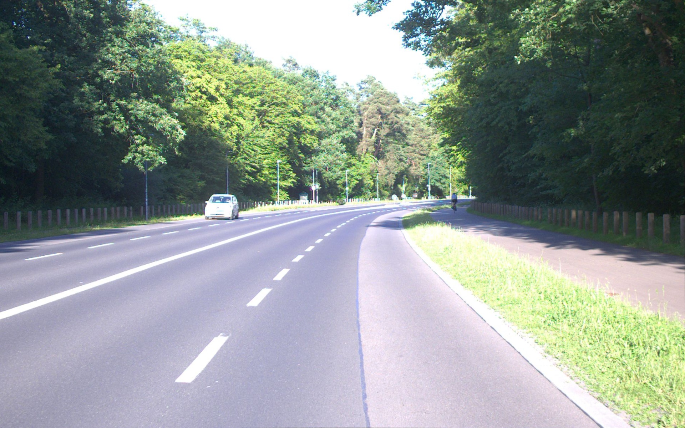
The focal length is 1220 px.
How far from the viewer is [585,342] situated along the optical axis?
12225 millimetres

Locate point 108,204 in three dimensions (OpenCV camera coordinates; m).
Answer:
(-13.42, -0.31, 70.75)

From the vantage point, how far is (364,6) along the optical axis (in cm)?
3680

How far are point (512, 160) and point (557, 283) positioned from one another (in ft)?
165

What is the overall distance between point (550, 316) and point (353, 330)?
273 centimetres

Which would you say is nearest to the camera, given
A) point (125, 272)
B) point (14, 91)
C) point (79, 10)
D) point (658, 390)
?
point (658, 390)

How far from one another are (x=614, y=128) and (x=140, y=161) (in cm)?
3828

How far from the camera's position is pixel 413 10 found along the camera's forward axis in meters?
38.6

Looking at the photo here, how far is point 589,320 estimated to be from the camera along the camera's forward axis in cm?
1354

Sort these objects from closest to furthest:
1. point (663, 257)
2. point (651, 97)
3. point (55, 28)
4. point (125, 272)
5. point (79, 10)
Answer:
1. point (125, 272)
2. point (663, 257)
3. point (651, 97)
4. point (55, 28)
5. point (79, 10)

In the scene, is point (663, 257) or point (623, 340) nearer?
point (623, 340)

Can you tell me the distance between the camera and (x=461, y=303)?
17.1 m

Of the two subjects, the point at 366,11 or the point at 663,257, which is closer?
the point at 663,257

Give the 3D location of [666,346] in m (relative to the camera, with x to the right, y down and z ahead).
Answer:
(3.04, 1.26, 11.36)

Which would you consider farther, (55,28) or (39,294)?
(55,28)

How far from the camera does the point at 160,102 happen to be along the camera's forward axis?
214ft

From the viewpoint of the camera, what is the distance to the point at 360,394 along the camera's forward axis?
9356 mm

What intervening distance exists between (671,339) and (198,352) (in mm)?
4383

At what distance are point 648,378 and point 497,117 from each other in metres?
56.6

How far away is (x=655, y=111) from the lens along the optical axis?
1343 inches

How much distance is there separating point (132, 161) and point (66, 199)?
590 cm

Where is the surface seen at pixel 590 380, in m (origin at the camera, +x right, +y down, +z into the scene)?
(2.08, 1.40, 10.12)

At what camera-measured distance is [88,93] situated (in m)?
59.8
